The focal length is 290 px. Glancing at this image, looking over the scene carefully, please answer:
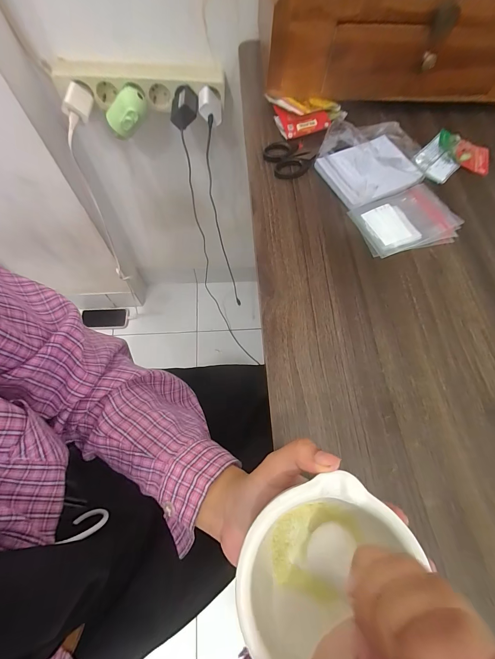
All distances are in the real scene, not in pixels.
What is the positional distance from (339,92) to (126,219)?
2.013 ft

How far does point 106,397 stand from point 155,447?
69mm

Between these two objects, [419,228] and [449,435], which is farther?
[419,228]

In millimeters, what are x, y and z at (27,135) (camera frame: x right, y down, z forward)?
(-389, -345, 511)

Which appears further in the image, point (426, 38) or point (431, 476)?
point (426, 38)

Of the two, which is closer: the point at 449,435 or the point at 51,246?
the point at 449,435

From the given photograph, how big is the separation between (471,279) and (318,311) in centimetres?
17.7

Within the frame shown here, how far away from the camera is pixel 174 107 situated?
503 mm

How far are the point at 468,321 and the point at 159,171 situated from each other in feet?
2.29

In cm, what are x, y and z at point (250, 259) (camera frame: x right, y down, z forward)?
(1.2, -26.3, 108.9)

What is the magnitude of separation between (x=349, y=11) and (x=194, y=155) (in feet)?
1.28

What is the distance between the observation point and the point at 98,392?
10.03 inches

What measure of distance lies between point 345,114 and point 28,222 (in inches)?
28.89

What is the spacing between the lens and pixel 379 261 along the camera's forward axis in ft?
1.04

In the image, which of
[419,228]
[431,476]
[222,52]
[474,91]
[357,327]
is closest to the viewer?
[431,476]

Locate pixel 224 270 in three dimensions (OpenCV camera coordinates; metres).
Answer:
(-0.087, -0.227, 1.107)

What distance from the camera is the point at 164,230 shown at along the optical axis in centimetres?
84.1

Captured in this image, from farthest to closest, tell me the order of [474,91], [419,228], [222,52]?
1. [222,52]
2. [474,91]
3. [419,228]

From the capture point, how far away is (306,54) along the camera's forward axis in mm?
345

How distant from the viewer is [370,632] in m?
0.11

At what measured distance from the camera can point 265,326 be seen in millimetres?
281

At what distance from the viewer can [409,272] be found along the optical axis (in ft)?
1.02

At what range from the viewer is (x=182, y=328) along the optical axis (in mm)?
1083
